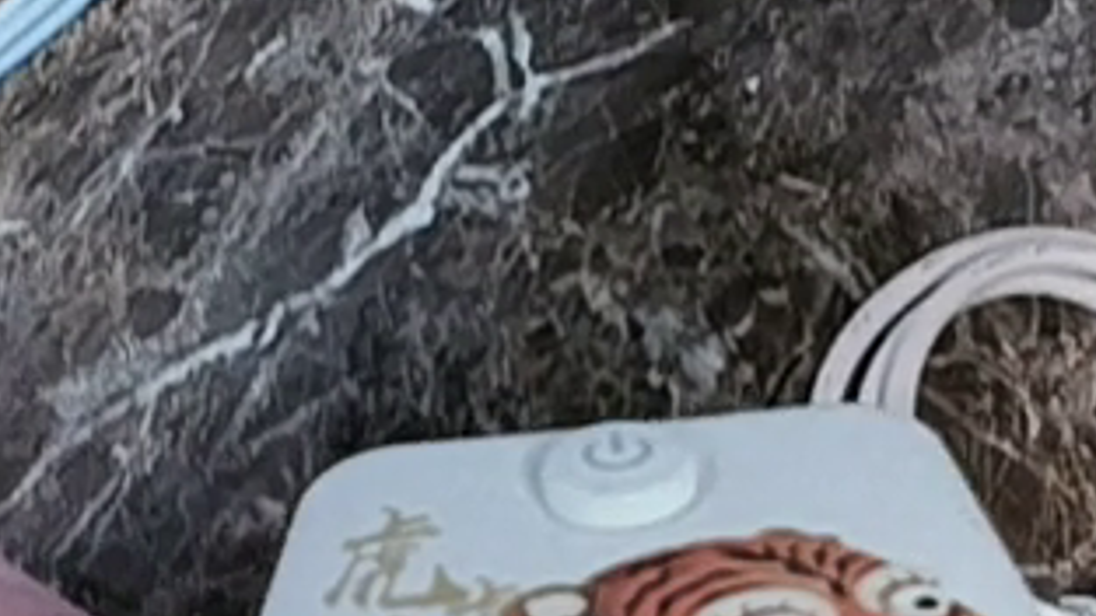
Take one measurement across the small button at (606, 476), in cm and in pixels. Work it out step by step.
Real size ≈ 1.3 cm
Edges: (537, 476), (698, 476)
Size in the image = 698 − 537 = 161 px
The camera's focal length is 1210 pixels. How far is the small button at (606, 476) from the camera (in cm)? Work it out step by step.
Distance = focal length × real size / size in the image = 1210 × 1.3 / 161 = 9.8 cm
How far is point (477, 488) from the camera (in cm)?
9.5
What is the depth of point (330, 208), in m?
0.31
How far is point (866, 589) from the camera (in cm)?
7.8
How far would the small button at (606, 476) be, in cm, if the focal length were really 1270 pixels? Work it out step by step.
Distance = focal length × real size / size in the image = 1270 × 1.3 / 161 = 10.3 cm
